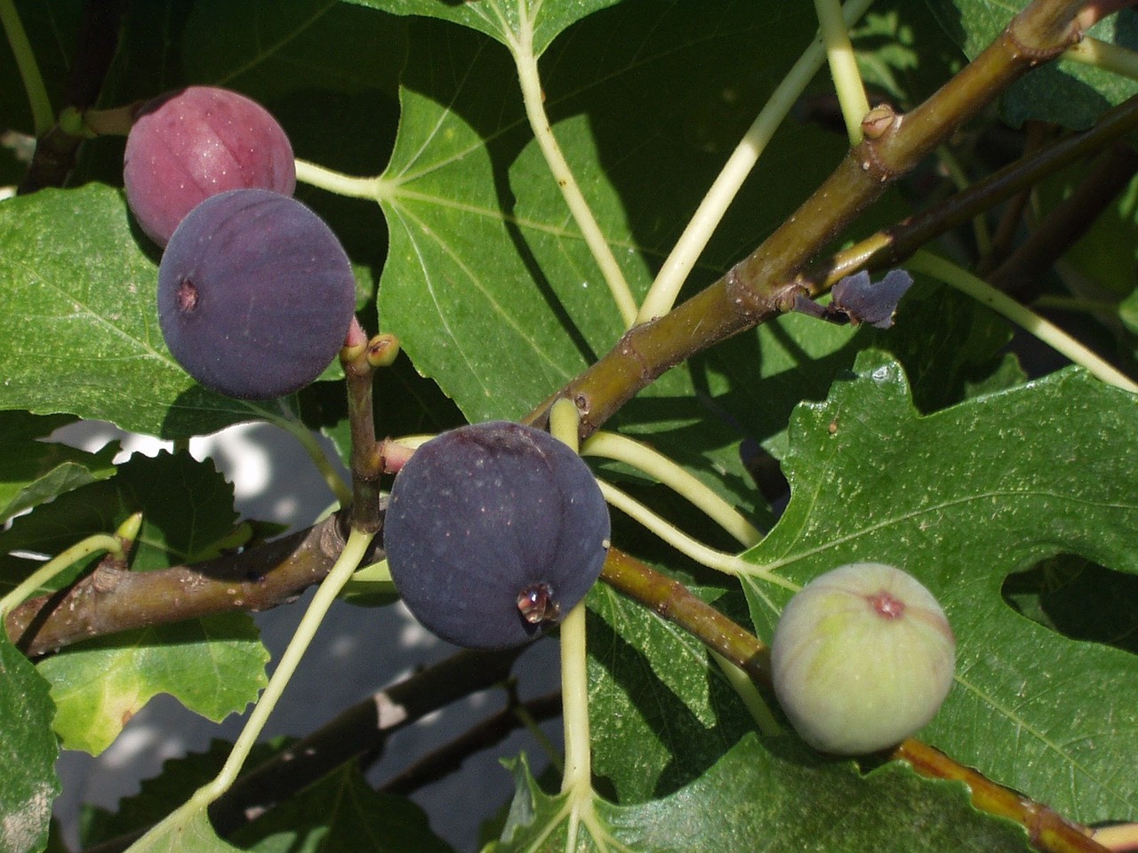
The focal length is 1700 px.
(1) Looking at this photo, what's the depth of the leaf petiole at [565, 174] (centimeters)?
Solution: Estimated at 40.5 cm.
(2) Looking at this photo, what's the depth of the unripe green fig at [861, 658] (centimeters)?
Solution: Estimated at 31.7 cm.
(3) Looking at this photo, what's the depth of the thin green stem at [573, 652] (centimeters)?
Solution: Estimated at 35.9 cm.
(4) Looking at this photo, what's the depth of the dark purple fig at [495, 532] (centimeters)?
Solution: Estimated at 32.2 cm.
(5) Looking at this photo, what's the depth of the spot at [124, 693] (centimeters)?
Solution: Estimated at 47.0 cm.
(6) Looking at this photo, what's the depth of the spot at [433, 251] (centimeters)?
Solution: Estimated at 45.3 cm.
